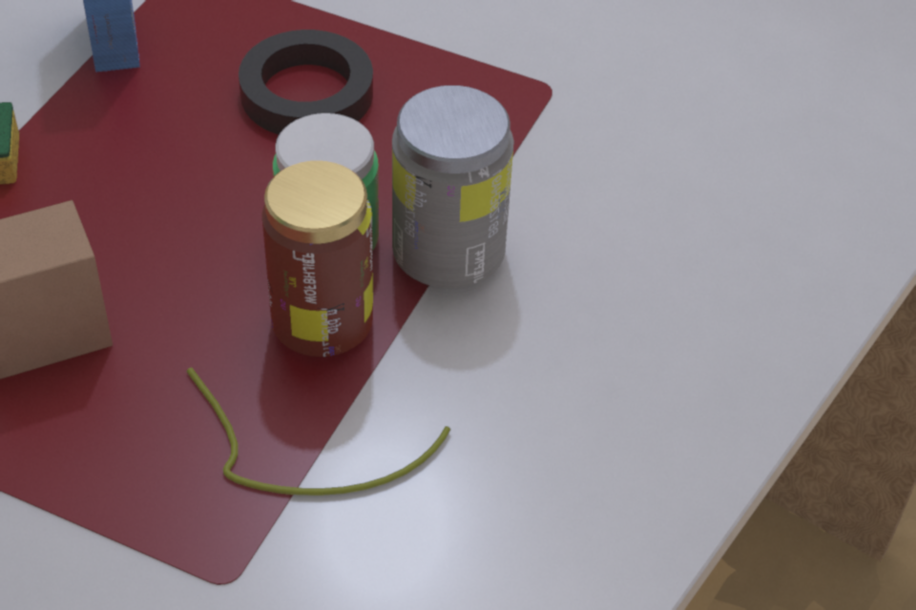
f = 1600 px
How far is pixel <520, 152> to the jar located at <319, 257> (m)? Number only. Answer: 0.30
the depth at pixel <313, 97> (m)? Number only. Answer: 1.37
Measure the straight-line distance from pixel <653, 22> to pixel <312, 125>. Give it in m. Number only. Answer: 0.41
